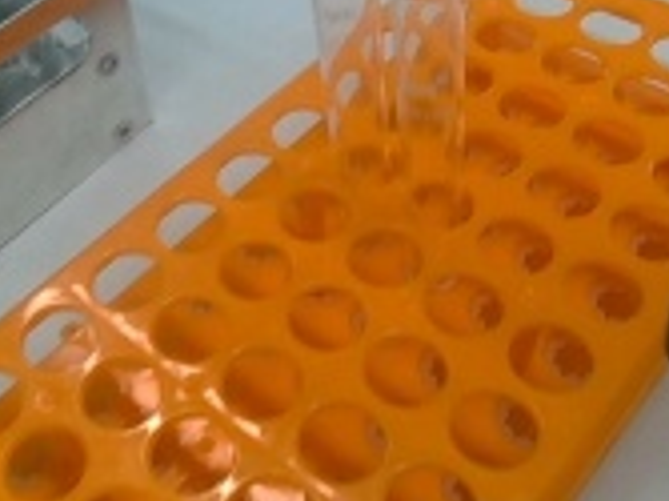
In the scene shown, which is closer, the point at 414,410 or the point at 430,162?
the point at 414,410

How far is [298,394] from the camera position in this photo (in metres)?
0.193

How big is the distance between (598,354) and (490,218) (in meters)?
0.043

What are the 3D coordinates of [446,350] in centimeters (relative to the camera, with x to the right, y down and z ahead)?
(2.4, 2.2, 19.9)

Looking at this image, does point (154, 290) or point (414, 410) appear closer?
point (414, 410)

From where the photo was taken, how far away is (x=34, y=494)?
0.590 ft

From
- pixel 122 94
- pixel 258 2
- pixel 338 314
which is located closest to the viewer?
pixel 338 314

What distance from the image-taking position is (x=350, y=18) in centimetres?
19.4

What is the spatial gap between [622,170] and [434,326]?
0.225 feet

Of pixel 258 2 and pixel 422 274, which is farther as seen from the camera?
pixel 258 2

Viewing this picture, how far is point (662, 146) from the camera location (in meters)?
0.237

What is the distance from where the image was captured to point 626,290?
0.211 meters

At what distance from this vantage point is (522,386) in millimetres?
192

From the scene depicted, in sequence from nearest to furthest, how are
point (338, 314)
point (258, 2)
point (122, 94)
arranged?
1. point (338, 314)
2. point (122, 94)
3. point (258, 2)

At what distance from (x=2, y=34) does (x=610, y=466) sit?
20.3 cm

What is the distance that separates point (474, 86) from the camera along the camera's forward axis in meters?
0.261

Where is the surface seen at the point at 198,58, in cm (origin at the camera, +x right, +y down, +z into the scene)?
(-5.4, -7.6, 33.9)

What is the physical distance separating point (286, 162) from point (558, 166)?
7.1 cm

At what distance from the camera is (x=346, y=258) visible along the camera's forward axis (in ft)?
0.705

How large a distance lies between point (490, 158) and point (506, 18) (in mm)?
57

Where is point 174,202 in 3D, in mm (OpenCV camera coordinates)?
(-43, -13, 228)

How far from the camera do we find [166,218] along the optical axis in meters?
0.251

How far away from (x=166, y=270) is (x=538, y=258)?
0.091 metres
